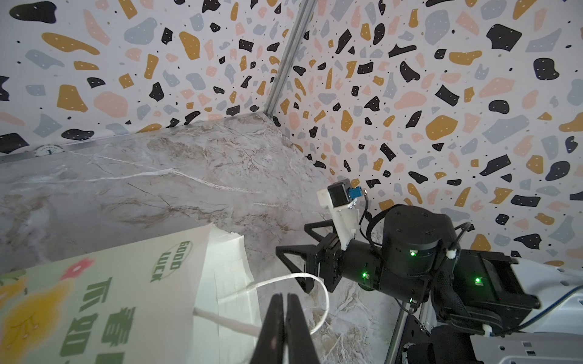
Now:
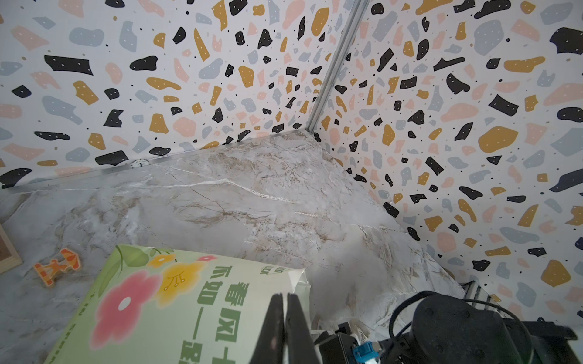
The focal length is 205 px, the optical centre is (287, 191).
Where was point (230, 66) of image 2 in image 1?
[167, 31]
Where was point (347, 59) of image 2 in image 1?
[305, 37]
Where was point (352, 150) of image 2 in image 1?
[312, 136]
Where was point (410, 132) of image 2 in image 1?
[366, 118]
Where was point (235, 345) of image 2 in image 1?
out of view
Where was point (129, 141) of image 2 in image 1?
[27, 121]
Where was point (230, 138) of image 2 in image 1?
[175, 120]
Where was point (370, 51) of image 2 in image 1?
[329, 31]
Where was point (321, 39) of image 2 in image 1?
[277, 11]
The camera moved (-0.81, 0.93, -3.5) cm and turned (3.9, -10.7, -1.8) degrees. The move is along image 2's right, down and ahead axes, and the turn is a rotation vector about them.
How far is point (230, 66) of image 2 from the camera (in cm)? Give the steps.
Match in image 1: (167, 31)
Lens distortion: small, but non-square pixels can throw off triangulation
Depth ≈ 50.7 cm
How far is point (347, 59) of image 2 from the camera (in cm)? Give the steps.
Match in image 1: (305, 37)
Lens distortion: small, but non-square pixels can throw off triangulation
Depth ≈ 69.2 cm
